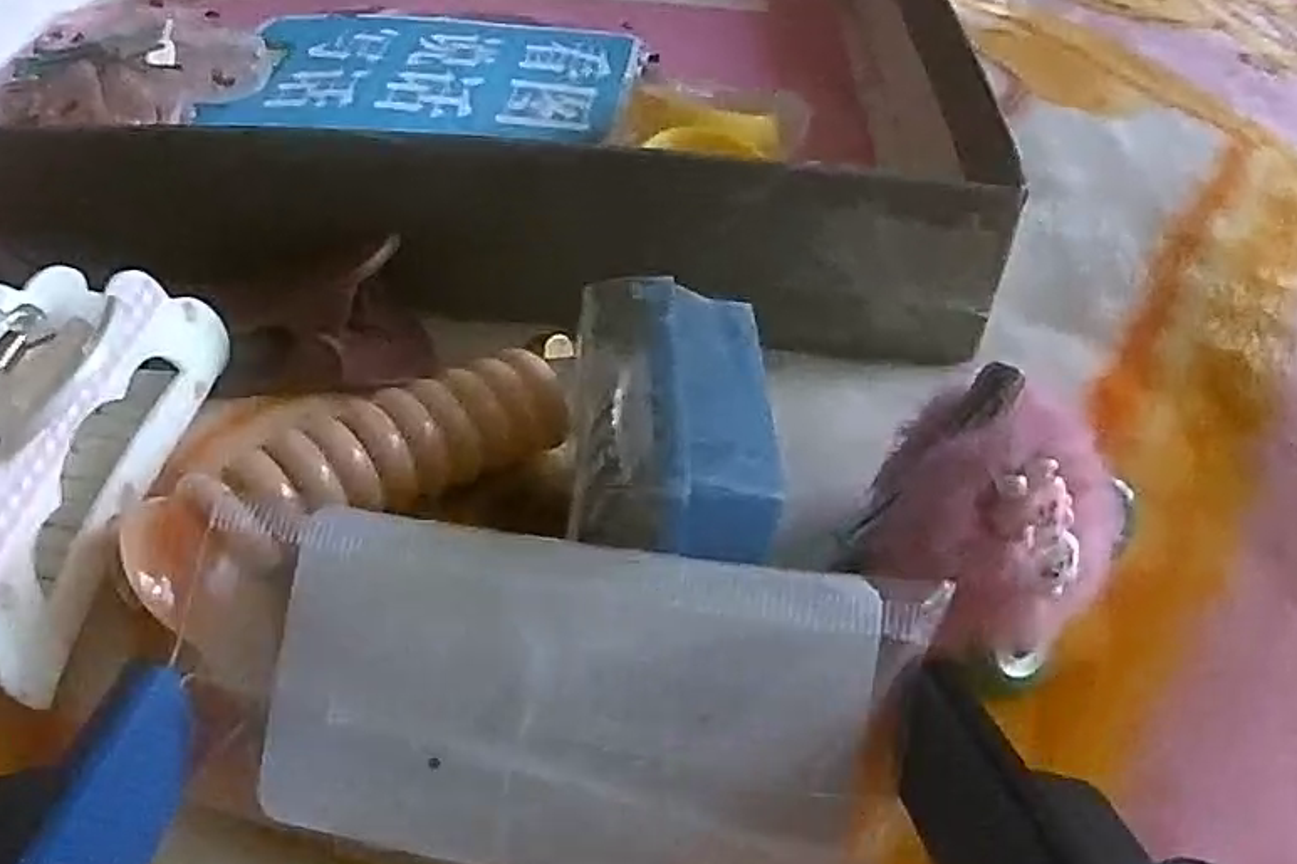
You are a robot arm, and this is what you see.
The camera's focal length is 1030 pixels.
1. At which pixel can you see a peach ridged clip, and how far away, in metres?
(385, 445), 0.14 m
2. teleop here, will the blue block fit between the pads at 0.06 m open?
Yes.
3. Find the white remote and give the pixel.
Not in view.
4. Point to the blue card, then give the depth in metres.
(445, 83), 0.27 m
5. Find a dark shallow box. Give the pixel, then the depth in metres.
(385, 217), 0.18 m
